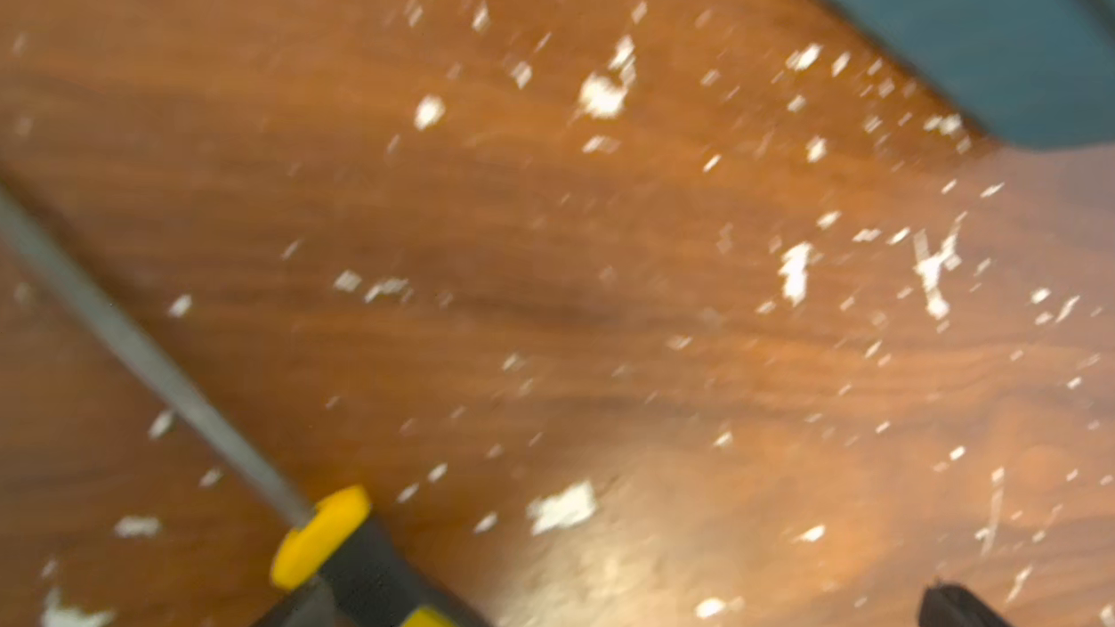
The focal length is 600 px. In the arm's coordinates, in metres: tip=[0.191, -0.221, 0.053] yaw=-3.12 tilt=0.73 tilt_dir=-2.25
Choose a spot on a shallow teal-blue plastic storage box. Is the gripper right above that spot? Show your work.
Shallow teal-blue plastic storage box: pixel (1090, 23)
Going straight down, the gripper lands at: (535, 527)
Gap right in the picture ≈ 0.101 m
Gap up in the picture ≈ 0.100 m
Picture right, in the arm's axes = (cos(yaw), sin(yaw)) = (cos(-3.12), sin(-3.12)) = (-1.000, -0.022)
Picture up, in the arm's axes = (-sin(yaw), cos(yaw)) = (0.022, -1.000)
Move = gap right * picture right + gap up * picture up = 0.101 * (-1.000, -0.022) + 0.100 * (0.022, -1.000) = (-0.099, -0.102) m
Target = tip + move = (0.191, -0.221) + (-0.099, -0.102) = (0.092, -0.323) m
Distance to move = sqrt((-0.099)^2 + (-0.102)^2) = 0.142 m
Lined up (within 0.02 m)? 0.142 >= 0.02, so no
